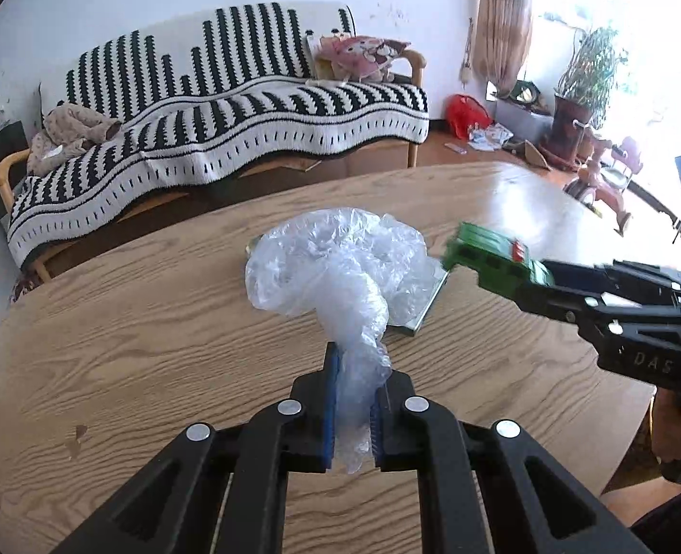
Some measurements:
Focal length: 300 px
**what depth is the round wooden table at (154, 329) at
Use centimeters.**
It's 26.0 cm away.

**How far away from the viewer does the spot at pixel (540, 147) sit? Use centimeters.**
Maybe 187.2 cm.

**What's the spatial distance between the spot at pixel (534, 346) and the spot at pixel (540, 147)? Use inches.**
I'd say 97.3 in.

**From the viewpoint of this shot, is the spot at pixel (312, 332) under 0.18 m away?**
No

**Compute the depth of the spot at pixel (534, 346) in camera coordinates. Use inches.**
Its depth is about 9.7 in.

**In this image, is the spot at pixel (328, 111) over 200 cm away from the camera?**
No

